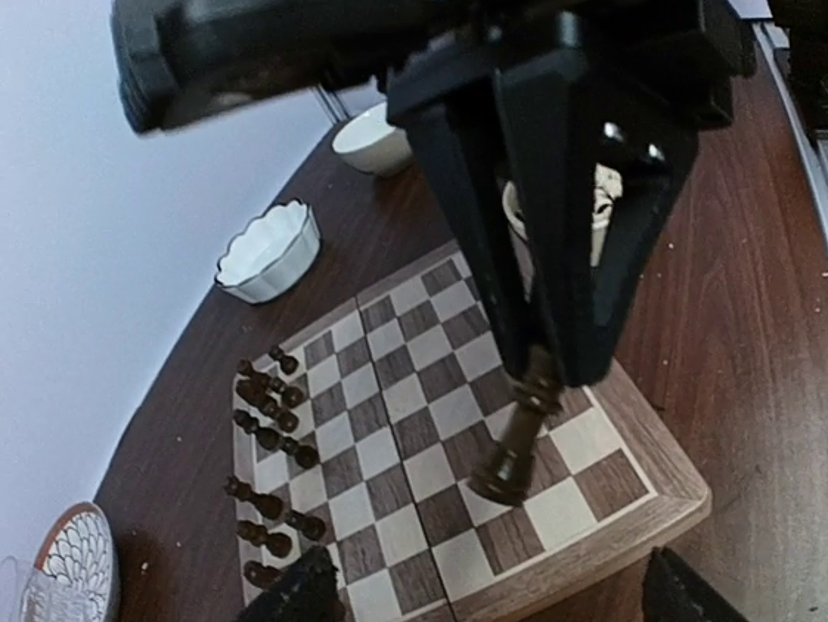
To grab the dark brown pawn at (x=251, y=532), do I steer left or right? left
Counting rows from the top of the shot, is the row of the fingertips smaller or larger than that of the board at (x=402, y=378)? larger
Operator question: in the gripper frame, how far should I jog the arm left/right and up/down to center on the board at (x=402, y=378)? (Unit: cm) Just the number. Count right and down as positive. (-6.2, 9.1)
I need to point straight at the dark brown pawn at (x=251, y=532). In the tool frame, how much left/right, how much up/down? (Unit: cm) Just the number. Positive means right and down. (-14.5, 13.9)
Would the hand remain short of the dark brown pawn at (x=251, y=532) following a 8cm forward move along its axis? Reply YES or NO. YES
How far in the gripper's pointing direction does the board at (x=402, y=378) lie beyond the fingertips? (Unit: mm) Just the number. 229
